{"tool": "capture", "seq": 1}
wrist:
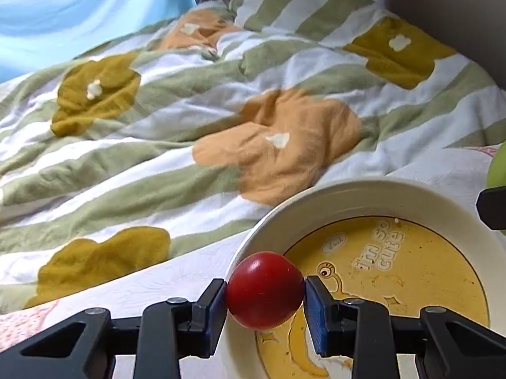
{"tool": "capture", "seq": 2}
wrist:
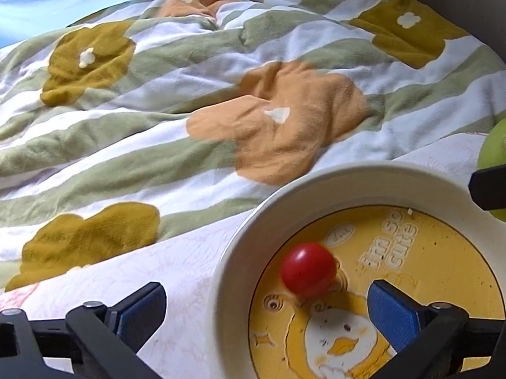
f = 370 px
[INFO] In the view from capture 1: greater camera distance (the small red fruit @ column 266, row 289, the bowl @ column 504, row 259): The bowl
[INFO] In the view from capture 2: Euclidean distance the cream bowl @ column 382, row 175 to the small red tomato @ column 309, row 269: 3 inches
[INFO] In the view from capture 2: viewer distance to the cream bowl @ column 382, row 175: 9 inches
